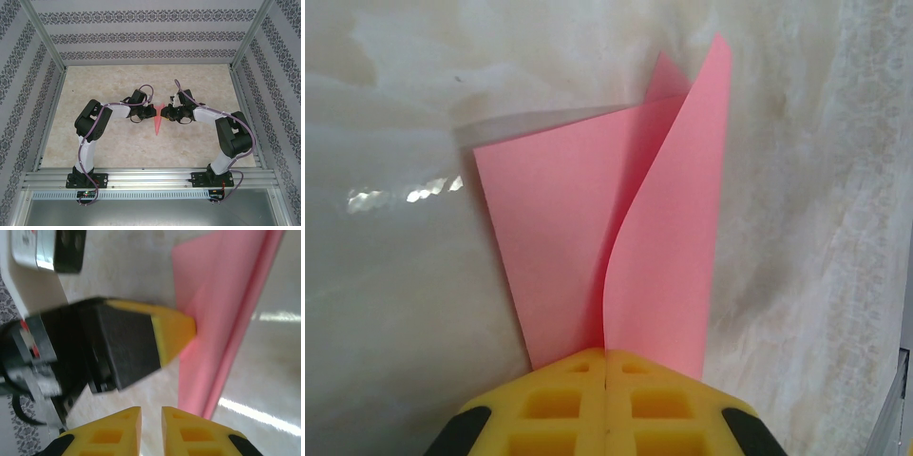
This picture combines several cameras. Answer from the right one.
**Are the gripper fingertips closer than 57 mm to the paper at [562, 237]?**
yep

